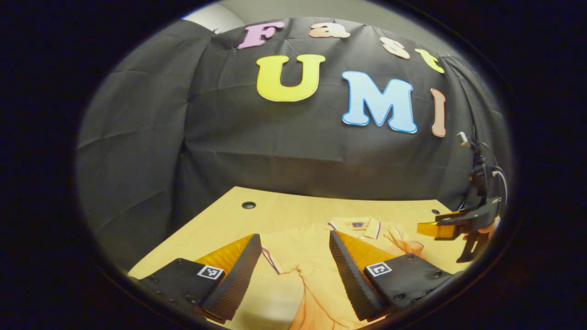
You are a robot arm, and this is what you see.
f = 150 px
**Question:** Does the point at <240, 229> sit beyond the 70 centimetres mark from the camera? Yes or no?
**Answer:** No

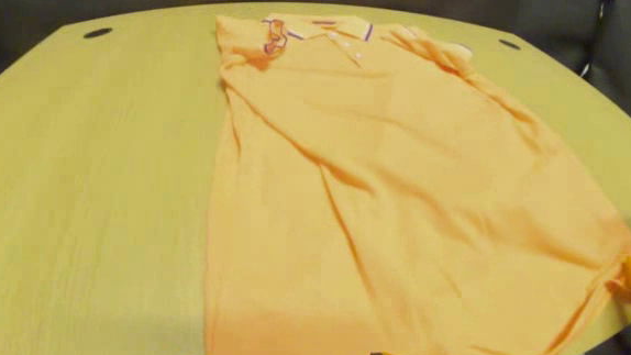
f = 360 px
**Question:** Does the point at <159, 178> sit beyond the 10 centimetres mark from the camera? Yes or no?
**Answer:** Yes

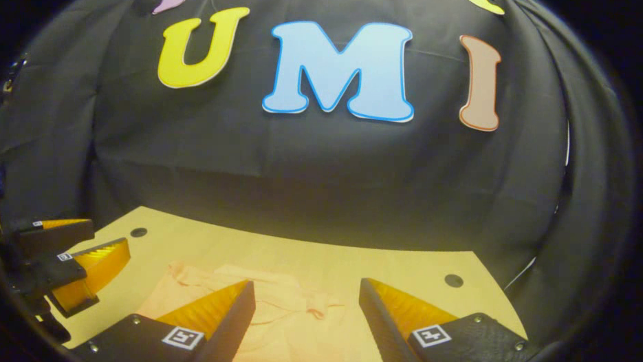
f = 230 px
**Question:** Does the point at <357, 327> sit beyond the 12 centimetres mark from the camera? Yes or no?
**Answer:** Yes

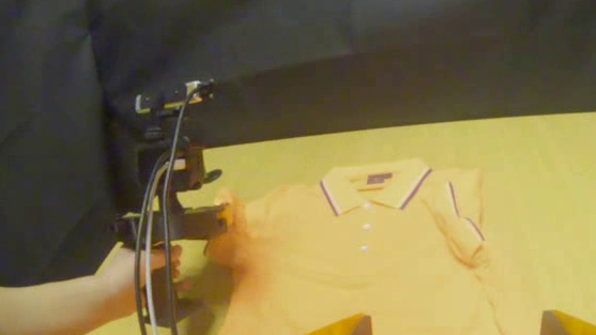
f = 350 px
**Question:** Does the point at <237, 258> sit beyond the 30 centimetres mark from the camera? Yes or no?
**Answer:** Yes

